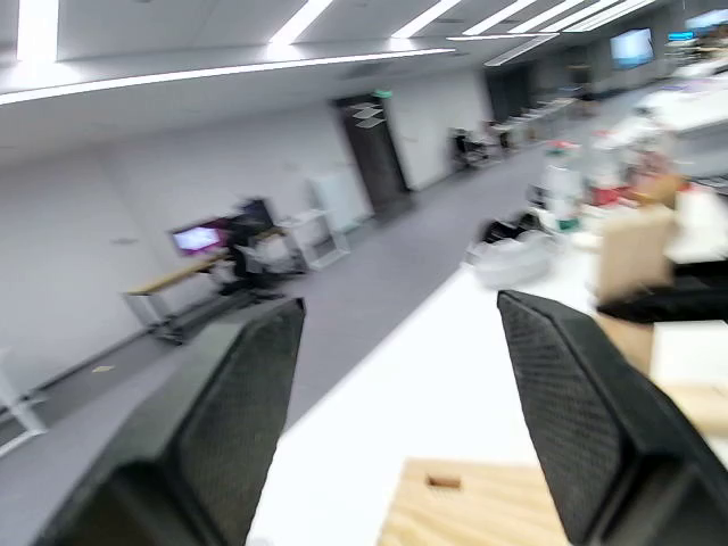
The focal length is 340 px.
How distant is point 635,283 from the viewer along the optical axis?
0.206 meters

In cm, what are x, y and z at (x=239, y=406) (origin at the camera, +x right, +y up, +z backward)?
(-2.8, -2.2, -6.5)

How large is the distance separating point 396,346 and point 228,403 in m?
0.567

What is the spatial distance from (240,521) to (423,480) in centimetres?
27.2

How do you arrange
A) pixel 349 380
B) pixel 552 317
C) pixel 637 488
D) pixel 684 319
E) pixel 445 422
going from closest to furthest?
pixel 637 488 < pixel 552 317 < pixel 684 319 < pixel 445 422 < pixel 349 380

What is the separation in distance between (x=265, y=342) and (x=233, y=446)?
0.022m

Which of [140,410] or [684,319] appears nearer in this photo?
[140,410]

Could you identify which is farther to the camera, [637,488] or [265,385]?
[265,385]

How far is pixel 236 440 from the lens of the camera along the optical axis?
6.4 centimetres

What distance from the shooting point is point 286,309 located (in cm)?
8.7

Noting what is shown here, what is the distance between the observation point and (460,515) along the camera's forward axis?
10.44 inches

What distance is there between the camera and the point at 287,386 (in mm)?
88

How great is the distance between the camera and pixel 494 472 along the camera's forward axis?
11.16 inches

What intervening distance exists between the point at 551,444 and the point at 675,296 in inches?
7.26

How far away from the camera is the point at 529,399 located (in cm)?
8.3

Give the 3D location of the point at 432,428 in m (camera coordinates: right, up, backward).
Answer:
(0.059, -0.171, -0.425)

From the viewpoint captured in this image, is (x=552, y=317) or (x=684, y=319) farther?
(x=684, y=319)

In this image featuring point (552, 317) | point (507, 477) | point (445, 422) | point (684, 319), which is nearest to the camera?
point (552, 317)

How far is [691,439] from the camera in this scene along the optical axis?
4.7 centimetres

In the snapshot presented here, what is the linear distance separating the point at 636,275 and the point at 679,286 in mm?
24

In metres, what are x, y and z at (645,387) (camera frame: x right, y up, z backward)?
(0.043, -0.016, -0.056)

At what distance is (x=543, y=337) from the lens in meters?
0.074
